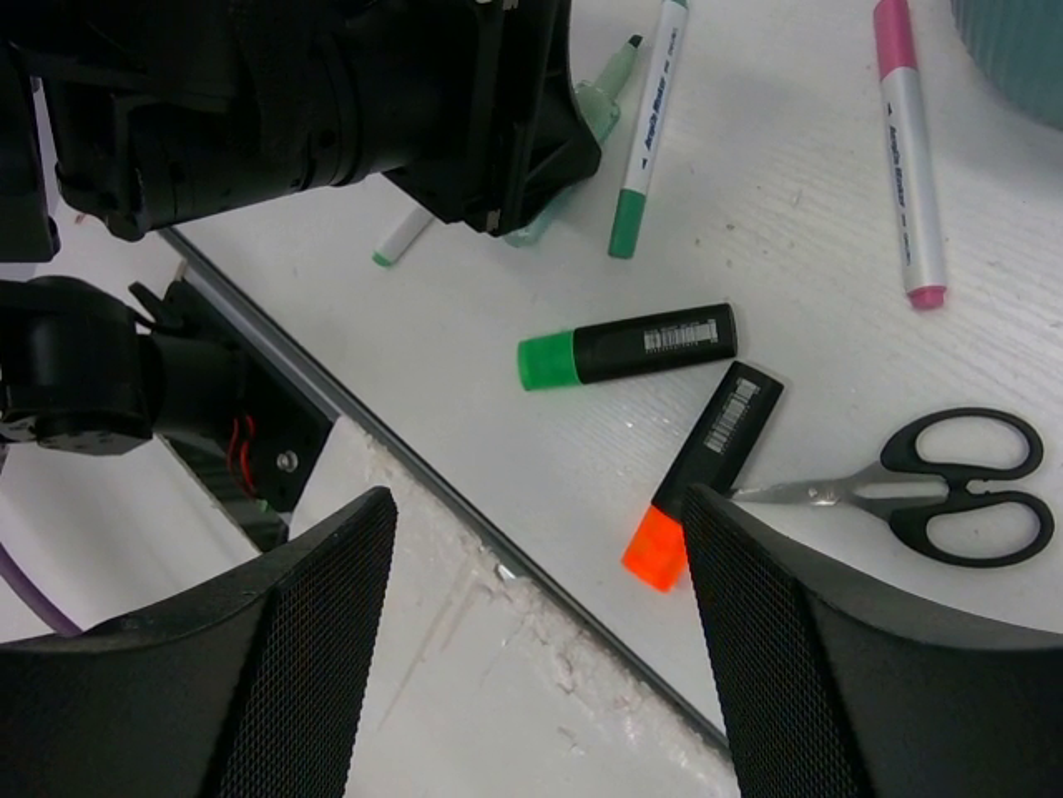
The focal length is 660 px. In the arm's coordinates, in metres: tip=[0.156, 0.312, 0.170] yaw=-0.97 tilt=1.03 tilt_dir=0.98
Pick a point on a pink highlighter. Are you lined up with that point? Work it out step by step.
Pink highlighter: pixel (899, 70)
Where the gripper would land, going straight down: (723, 465)
Offset right in the image ≈ 0.069 m
Offset up in the image ≈ 0.152 m
Image right, in the arm's axes = (cos(yaw), sin(yaw)) = (cos(-0.97), sin(-0.97)) = (0.565, -0.825)
Image up, in the arm's axes = (-sin(yaw), cos(yaw)) = (0.825, 0.565)
Move = offset right × image right + offset up × image up = 0.069 × (0.565, -0.825) + 0.152 × (0.825, 0.565) = (0.164, 0.029) m
Target = tip + move = (0.156, 0.312) + (0.164, 0.029) = (0.320, 0.341) m
Length of the move = √(0.164² + 0.029²) = 0.167 m
Lined up (within 0.02 m)? 0.167 ≥ 0.02, so no
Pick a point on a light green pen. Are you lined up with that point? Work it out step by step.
Light green pen: pixel (595, 98)
Where the gripper would land, going straight down: (723, 465)
Offset right in the image ≈ -0.061 m
Offset up in the image ≈ 0.175 m
Image right, in the arm's axes = (cos(yaw), sin(yaw)) = (cos(-0.97), sin(-0.97)) = (0.565, -0.825)
Image up, in the arm's axes = (-sin(yaw), cos(yaw)) = (0.825, 0.565)
Move = offset right × image right + offset up × image up = -0.061 × (0.565, -0.825) + 0.175 × (0.825, 0.565) = (0.110, 0.149) m
Target = tip + move = (0.156, 0.312) + (0.110, 0.149) = (0.266, 0.461) m
Length of the move = √(0.110² + 0.149²) = 0.185 m
Lined up (within 0.02 m)? 0.185 ≥ 0.02, so no
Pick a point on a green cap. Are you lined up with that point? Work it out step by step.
Green cap: pixel (543, 358)
Where the gripper would land, going straight down: (723, 465)
Offset right in the image ≈ -0.085 m
Offset up in the image ≈ 0.050 m
Image right, in the arm's axes = (cos(yaw), sin(yaw)) = (cos(-0.97), sin(-0.97)) = (0.565, -0.825)
Image up, in the arm's axes = (-sin(yaw), cos(yaw)) = (0.825, 0.565)
Move = offset right × image right + offset up × image up = -0.085 × (0.565, -0.825) + 0.050 × (0.825, 0.565) = (-0.007, 0.098) m
Target = tip + move = (0.156, 0.312) + (-0.007, 0.098) = (0.149, 0.410) m
Length of the move = √((-0.007)² + 0.098²) = 0.098 m
Lined up (within 0.02 m)? 0.098 ≥ 0.02, so no
